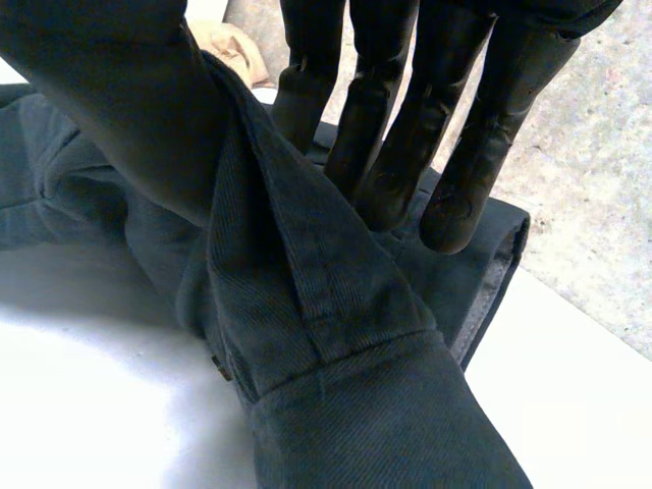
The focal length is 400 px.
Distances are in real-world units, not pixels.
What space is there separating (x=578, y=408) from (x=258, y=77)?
2.464 feet

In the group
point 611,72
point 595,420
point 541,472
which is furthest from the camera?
point 611,72

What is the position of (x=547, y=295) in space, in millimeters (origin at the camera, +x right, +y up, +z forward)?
(343, -84, 609)

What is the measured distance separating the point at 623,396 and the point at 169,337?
50.1cm

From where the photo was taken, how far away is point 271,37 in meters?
0.84

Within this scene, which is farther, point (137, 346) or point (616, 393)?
point (616, 393)

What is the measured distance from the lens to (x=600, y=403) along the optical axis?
0.42 m

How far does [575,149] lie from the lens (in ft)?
1.92

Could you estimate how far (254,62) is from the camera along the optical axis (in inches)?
31.52

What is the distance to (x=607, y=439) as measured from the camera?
37.3 centimetres

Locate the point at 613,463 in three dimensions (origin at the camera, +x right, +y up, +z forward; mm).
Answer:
(255, -194, 349)

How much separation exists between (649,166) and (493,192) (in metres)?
0.20

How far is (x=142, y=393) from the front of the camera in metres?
0.22

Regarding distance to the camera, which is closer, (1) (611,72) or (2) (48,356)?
(2) (48,356)

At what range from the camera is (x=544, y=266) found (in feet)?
2.10

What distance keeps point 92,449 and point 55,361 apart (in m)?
0.05

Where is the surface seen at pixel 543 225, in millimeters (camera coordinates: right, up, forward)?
(348, 24, 629)

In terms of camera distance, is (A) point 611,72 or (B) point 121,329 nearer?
(B) point 121,329

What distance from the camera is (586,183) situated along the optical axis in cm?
58.5

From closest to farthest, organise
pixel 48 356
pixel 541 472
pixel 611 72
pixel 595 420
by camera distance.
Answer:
pixel 48 356 → pixel 541 472 → pixel 595 420 → pixel 611 72

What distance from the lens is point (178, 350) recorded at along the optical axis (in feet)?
0.80

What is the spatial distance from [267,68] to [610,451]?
847mm

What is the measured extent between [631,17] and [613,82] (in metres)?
0.08
